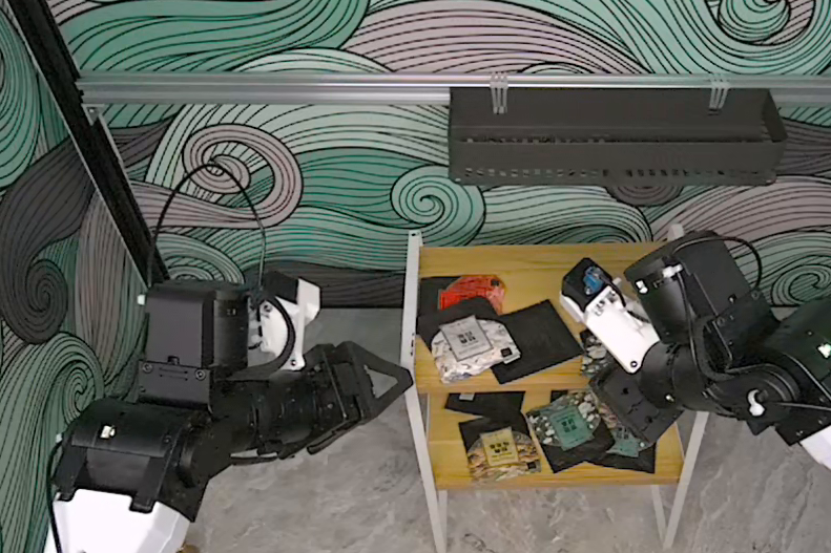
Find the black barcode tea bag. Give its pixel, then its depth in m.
(495, 416), 0.901 m
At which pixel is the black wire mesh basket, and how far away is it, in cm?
(510, 135), 97.1 cm
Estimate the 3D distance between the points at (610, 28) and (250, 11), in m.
0.436
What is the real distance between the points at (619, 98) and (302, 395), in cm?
60.9
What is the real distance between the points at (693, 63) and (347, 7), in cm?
43.5
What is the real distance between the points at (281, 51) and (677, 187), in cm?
57.3
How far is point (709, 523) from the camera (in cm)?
99.4
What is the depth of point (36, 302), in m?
0.924
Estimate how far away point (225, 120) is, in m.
1.027
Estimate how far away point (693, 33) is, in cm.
93.9
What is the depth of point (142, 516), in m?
0.435
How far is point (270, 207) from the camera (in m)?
1.132
